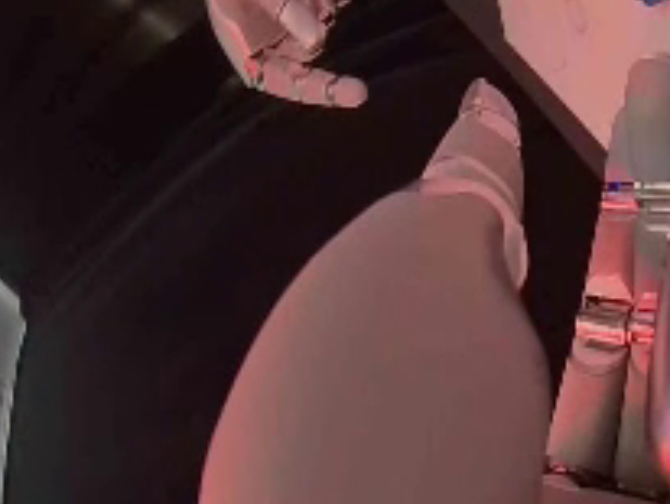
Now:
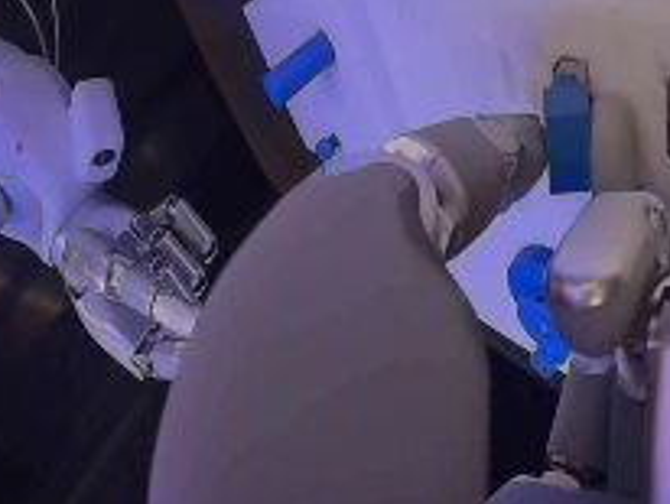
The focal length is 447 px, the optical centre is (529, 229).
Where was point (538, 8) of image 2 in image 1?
out of view
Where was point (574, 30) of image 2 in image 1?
out of view
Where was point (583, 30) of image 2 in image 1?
out of view
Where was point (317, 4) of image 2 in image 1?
out of view
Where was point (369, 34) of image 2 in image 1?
out of view
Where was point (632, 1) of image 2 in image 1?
out of view
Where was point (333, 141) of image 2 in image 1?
out of view
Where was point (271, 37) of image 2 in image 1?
out of view
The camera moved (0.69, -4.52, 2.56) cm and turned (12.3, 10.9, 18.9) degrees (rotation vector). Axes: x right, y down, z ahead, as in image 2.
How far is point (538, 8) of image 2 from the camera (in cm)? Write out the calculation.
In image 1: out of view, so can't triangulate
Depth ~ 13.0 cm
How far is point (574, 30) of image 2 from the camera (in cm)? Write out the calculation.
In image 1: out of view, so can't triangulate
Depth ~ 12.7 cm
